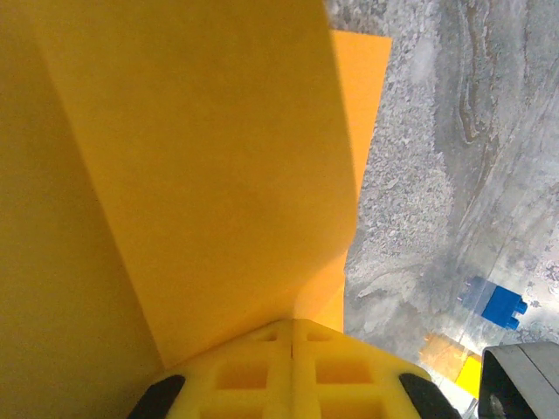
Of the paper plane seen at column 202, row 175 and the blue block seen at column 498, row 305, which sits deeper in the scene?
The blue block

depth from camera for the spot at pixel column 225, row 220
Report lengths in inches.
2.5 inches

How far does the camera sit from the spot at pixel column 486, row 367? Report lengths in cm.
12.0 centimeters

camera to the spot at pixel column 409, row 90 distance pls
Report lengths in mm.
93 millimeters

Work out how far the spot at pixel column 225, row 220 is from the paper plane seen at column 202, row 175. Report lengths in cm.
1.1 centimeters

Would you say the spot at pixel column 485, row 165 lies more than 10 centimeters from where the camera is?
Yes

